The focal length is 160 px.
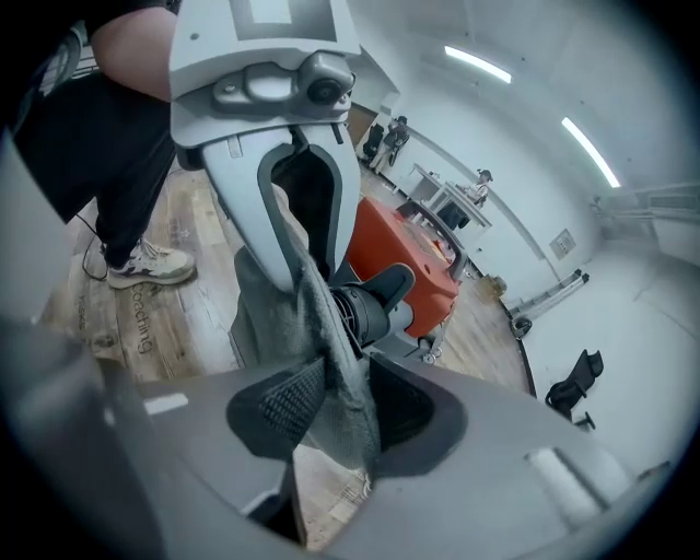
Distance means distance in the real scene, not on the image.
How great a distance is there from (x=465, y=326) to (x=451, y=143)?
425.7 cm

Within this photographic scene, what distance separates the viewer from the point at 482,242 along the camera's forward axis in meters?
3.227

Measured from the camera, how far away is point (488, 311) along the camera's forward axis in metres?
2.070

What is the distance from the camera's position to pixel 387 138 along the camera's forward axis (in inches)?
136.73

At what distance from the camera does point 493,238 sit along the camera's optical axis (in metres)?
3.051

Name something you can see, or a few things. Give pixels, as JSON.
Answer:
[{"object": "grey cloth dust bag", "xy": [317, 317]}, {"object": "shoe", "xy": [149, 263]}]

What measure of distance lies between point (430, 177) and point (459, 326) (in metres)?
2.980

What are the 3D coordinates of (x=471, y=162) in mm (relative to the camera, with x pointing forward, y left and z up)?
(2886, -2870, 2569)

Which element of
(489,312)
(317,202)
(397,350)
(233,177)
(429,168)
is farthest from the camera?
(429,168)

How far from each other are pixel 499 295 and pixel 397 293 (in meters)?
4.230

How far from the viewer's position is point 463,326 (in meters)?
1.194

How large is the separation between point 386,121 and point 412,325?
542.5cm

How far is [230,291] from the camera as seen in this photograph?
17.29 inches

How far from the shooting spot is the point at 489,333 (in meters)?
1.535

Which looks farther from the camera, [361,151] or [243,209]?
[361,151]

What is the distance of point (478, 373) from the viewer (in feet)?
2.938

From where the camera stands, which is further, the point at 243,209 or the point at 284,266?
the point at 284,266

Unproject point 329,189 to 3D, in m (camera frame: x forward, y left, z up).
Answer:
(0.108, 0.013, 0.058)
